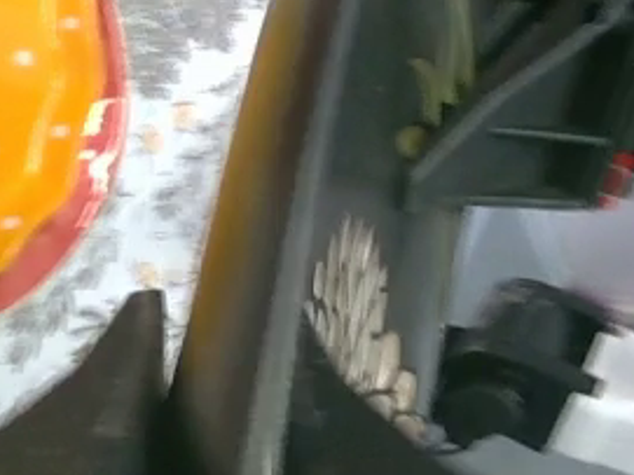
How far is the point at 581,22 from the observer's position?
0.28 m

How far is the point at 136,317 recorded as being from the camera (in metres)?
0.13

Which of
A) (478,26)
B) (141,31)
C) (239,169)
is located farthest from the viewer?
(141,31)

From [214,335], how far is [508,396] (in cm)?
42.2

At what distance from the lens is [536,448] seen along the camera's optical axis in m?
0.52

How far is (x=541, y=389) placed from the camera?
1.641 feet

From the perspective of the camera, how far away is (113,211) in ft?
1.45

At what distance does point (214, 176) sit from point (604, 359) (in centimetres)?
23.1

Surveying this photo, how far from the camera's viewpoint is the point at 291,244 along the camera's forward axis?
105 millimetres

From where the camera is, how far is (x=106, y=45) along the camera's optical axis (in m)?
0.39

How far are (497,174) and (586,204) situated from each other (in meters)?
0.04

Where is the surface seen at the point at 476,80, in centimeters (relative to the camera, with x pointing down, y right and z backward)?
(-4.7, 4.7, -27.7)

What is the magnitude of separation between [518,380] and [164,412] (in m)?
0.42

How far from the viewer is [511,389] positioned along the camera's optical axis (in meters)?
0.51

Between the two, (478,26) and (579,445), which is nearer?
(478,26)

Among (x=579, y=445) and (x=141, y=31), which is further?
(x=579, y=445)

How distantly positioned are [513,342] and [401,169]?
0.28 metres

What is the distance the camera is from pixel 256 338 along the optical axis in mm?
103

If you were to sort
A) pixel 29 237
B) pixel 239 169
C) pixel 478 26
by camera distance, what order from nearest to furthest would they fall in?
pixel 239 169 < pixel 478 26 < pixel 29 237

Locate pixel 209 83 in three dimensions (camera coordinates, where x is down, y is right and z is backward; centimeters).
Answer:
(-8.5, -6.0, -49.8)

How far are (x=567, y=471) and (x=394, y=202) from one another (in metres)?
0.32

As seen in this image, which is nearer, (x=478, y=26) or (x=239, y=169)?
(x=239, y=169)

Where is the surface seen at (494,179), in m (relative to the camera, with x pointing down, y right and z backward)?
(-0.018, 0.054, -0.290)
